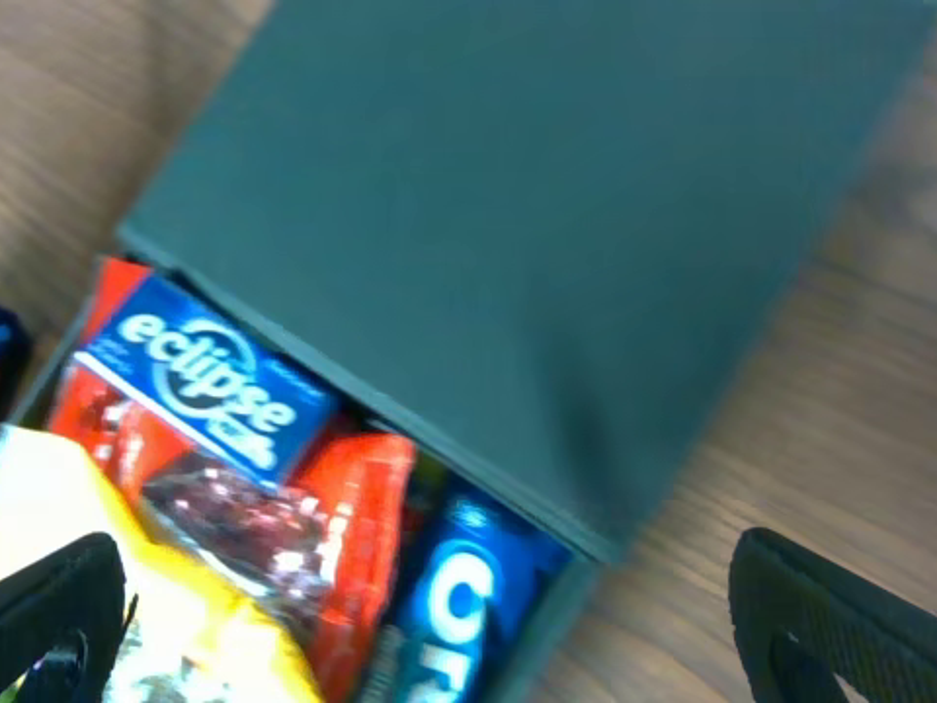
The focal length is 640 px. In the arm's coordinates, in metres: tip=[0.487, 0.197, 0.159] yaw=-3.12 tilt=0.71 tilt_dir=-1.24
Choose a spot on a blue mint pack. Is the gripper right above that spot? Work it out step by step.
Blue mint pack: at (170, 352)
Spot straight below the gripper: (515, 537)
Error right in the picture ≈ -0.103 m
Error up in the picture ≈ 0.058 m
Picture right, in the arm's axes = (cos(yaw), sin(yaw)) = (cos(-3.12), sin(-3.12)) = (-1.000, -0.022)
Picture up, in the arm's axes = (-sin(yaw), cos(yaw)) = (0.022, -1.000)
Move = error right × picture right + error up × picture up = -0.103 × (-1.000, -0.022) + 0.058 × (0.022, -1.000) = (0.104, -0.056) m
Target = tip + move = (0.487, 0.197) + (0.104, -0.056) = (0.591, 0.141) m
Length of the move = √(0.104² + (-0.056)²) = 0.118 m
Lined up (within 0.02 m)? 0.118 ≥ 0.02, so no
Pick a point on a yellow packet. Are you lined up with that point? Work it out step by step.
Yellow packet: at (209, 653)
Spot straight below the gripper: (515, 537)
Error right in the picture ≈ -0.092 m
Error up in the picture ≈ -0.035 m
Picture right, in the arm's axes = (cos(yaw), sin(yaw)) = (cos(-3.12), sin(-3.12)) = (-1.000, -0.022)
Picture up, in the arm's axes = (-sin(yaw), cos(yaw)) = (0.022, -1.000)
Move = error right × picture right + error up × picture up = -0.092 × (-1.000, -0.022) + (-0.035) × (0.022, -1.000) = (0.091, 0.037) m
Target = tip + move = (0.487, 0.197) + (0.091, 0.037) = (0.578, 0.234) m
Length of the move = √(0.091² + 0.037²) = 0.098 m
Lined up (within 0.02 m)? 0.098 ≥ 0.02, so no
